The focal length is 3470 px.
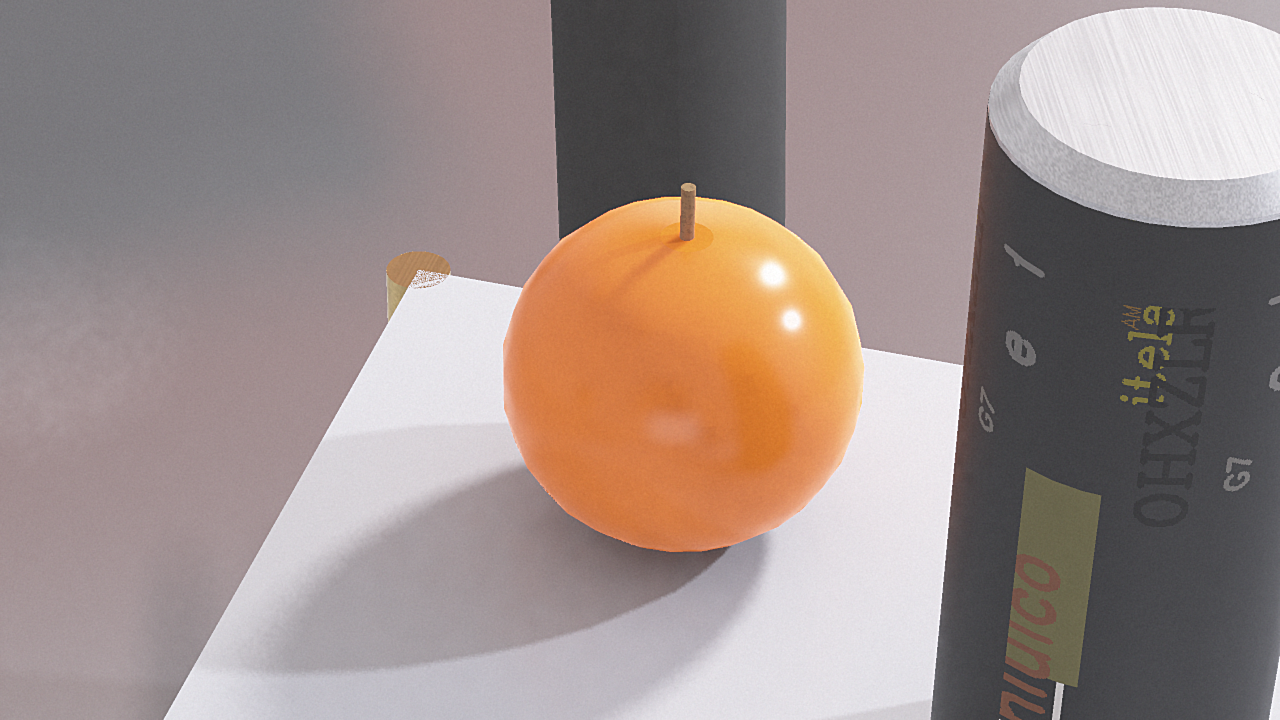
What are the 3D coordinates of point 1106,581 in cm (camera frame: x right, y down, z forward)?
(6.8, 3.2, 50.6)

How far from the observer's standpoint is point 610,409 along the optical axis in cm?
57.7

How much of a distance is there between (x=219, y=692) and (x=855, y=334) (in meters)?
0.124

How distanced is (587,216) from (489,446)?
17.74 inches

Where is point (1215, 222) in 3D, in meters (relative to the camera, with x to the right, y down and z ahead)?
(0.077, -0.019, 0.467)

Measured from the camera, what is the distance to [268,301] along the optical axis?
1.483 metres

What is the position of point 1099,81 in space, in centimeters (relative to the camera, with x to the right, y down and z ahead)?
(6.4, -3.9, 48.7)

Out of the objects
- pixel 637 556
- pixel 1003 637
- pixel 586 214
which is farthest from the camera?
pixel 586 214

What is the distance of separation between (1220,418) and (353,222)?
1.066 m

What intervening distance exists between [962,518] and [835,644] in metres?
0.076

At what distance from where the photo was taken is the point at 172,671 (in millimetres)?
1294

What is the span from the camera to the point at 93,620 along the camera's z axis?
4.319 ft

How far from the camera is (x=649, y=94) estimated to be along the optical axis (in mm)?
1046

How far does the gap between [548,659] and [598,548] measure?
31 millimetres

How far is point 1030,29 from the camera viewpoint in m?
1.673

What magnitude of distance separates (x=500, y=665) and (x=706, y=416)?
0.056 m

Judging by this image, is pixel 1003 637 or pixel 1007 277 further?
pixel 1003 637

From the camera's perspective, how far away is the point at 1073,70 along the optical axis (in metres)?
0.490

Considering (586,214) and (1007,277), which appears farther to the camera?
(586,214)

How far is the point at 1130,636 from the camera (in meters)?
0.511

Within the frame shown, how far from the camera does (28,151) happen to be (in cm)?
157.2

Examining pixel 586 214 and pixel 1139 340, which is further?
pixel 586 214

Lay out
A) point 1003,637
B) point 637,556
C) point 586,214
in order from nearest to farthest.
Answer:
point 1003,637 < point 637,556 < point 586,214
